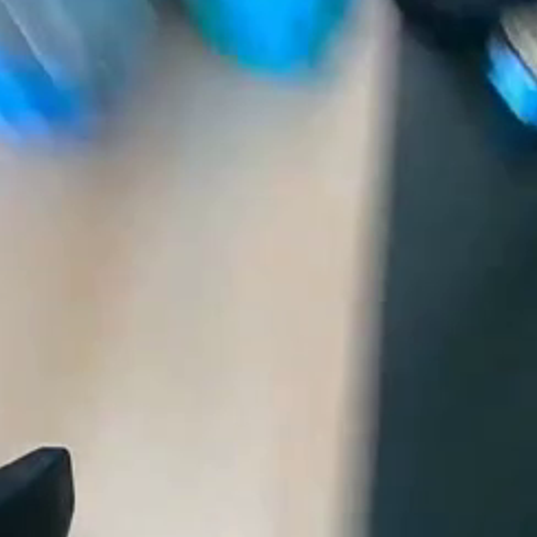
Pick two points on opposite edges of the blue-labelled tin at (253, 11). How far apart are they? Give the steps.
Real size ≈ 7.2 cm
Endpoints: (190, 11), (346, 11)
Apparent size = 346 - 190 = 156 px
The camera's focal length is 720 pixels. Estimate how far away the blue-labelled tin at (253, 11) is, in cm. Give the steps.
Distance = focal length · real size / apparent size = 720 · 7.2 / 156 = 33.2 cm
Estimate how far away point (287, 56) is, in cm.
33.1
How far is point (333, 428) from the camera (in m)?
0.243
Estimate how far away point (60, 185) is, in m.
0.267
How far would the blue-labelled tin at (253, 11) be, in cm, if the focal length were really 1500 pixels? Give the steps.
Distance = focal length · real size / apparent size = 1500 · 7.2 / 156 = 69.2 cm
